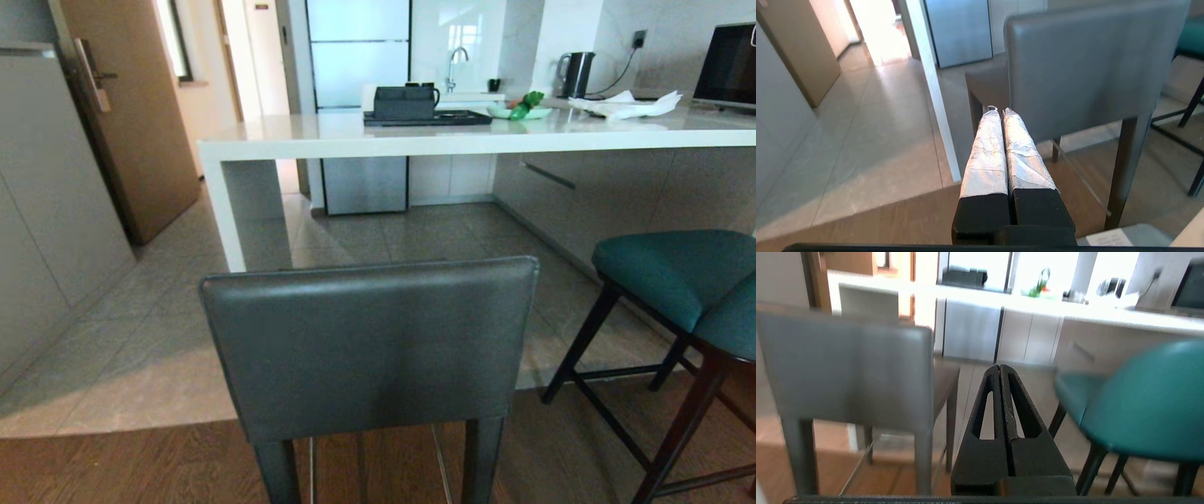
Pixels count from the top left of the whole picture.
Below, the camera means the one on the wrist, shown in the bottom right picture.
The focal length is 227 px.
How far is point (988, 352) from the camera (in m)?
2.67
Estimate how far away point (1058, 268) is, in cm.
282.3
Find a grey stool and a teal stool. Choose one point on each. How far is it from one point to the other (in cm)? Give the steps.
Grey stool: at (847, 367), depth ~ 46.7 cm
Teal stool: at (1148, 402), depth ~ 47.7 cm
Offset in the image plane ~ 63.7 cm
Depth offset = 47.7 - 46.7 = 1.0 cm
Straight-line distance = sqrt(offset in the image plane**2 + depth offset**2) = sqrt(63.7**2 + 1.0**2) = 63.7 cm
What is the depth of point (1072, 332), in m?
2.26
